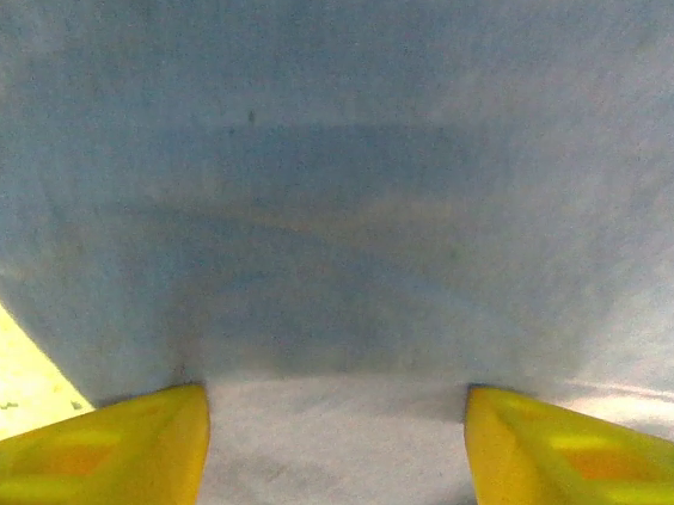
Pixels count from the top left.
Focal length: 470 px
1. Where along the depth axis is point (161, 165), counting from the camera (centimetres)?
7.9
2. distance camera point (403, 119)
Give it in centimetres.
7.4
3. How far apart are point (122, 339) and point (498, 402) in real space, point to point (centimetres)?
7.5
4. Determine whether point (580, 121) is positioned farther from the camera than point (527, 355). True or false?
False
5. How far does the camera sit from point (17, 77) (centimetres)?
7.2
6. Report the depth value at point (122, 339). Give it in centimetres.
9.7
7. How much distance separates the camera from point (498, 402) (centimetres)?
8.2
8. Q: distance between point (527, 355) and point (580, 121) (centimetres)?
4.7
